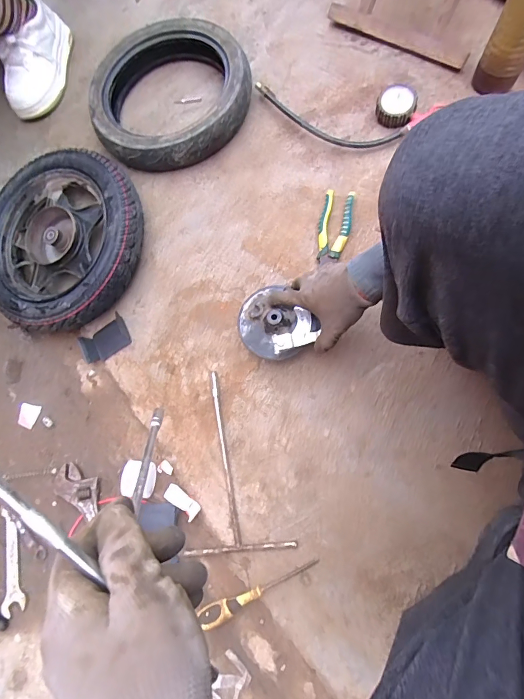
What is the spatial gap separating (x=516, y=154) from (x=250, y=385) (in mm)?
502

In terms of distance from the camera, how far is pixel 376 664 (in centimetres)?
53.3

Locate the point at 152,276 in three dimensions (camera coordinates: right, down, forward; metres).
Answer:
(-0.213, -0.142, 0.734)

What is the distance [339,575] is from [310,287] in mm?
433

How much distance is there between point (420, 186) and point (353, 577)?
0.553 meters

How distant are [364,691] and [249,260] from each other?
2.287 ft

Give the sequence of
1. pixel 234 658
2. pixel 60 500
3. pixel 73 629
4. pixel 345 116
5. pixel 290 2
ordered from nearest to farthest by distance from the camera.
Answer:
pixel 73 629 < pixel 234 658 < pixel 60 500 < pixel 345 116 < pixel 290 2

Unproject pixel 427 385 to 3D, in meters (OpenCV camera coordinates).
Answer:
(0.266, 0.058, 0.607)

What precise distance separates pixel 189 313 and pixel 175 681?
22.98 inches

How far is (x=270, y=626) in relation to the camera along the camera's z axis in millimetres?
590

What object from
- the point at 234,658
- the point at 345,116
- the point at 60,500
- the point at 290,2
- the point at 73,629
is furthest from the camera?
the point at 290,2

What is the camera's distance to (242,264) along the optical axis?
70.8 cm

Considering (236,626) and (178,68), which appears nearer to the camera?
(236,626)

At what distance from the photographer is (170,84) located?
2.830 feet

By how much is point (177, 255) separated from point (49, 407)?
0.380 m

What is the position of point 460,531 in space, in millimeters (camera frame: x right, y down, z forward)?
(287, 264, 548)

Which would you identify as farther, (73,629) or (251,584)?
(251,584)

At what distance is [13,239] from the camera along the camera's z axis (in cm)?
77.3

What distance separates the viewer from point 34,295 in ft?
2.382

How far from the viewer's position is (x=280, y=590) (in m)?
0.587

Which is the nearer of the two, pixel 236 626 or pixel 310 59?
pixel 236 626

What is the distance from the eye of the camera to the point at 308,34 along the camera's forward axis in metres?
0.837

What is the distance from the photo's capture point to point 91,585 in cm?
20.5
